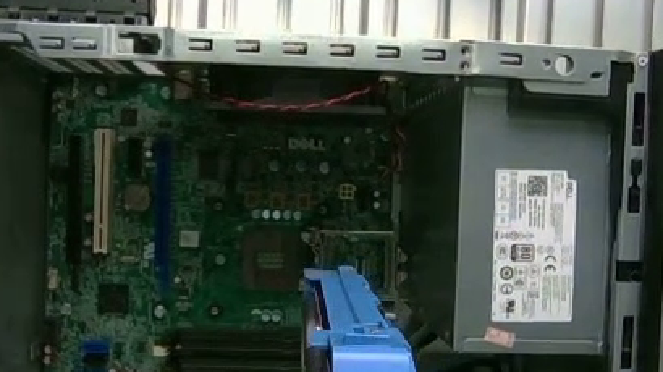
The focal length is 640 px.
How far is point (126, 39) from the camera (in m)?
0.296
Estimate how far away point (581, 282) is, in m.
0.326
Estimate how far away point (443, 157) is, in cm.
35.5
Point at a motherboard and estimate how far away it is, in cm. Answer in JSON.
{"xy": [196, 199], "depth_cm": 45.5}
